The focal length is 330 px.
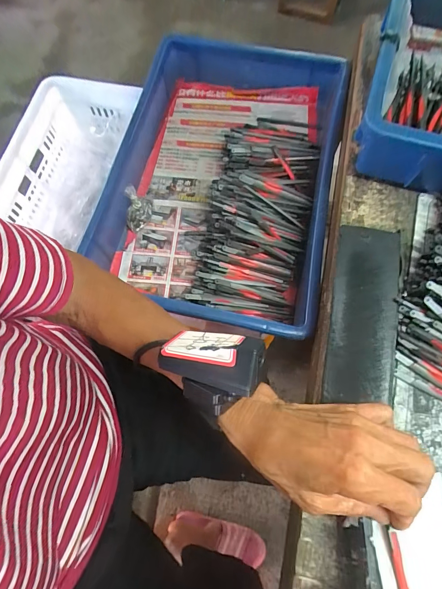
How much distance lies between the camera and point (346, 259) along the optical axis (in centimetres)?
32.5

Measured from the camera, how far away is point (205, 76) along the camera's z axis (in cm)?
51.4

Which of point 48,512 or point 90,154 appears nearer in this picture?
point 48,512

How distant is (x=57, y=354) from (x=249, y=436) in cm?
17.7

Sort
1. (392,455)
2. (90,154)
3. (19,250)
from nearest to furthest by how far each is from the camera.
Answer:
(392,455)
(19,250)
(90,154)

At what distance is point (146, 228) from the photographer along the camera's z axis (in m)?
0.467

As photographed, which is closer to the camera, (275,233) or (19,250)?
(19,250)

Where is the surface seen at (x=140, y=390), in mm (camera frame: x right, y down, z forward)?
(-97, 115, 396)

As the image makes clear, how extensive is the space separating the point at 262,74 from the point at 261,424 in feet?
1.680

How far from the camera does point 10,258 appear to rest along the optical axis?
23.0 centimetres

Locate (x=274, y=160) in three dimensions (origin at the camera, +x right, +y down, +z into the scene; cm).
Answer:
(7.2, -18.3, 45.3)

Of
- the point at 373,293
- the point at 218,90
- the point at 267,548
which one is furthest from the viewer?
the point at 267,548

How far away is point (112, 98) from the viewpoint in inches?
22.29

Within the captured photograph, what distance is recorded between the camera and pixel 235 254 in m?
0.414

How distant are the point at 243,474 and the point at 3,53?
4.974 feet

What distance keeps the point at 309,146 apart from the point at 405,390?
0.354 m

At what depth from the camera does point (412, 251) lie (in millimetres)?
336

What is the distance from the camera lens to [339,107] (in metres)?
0.468

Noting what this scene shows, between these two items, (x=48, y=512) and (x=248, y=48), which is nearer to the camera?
(x=48, y=512)

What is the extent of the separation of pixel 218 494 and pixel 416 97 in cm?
87.6

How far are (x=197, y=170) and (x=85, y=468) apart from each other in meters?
0.408

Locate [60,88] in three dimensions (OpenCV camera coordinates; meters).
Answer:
(-0.275, -0.355, 0.570)

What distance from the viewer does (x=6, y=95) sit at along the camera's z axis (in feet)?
3.775
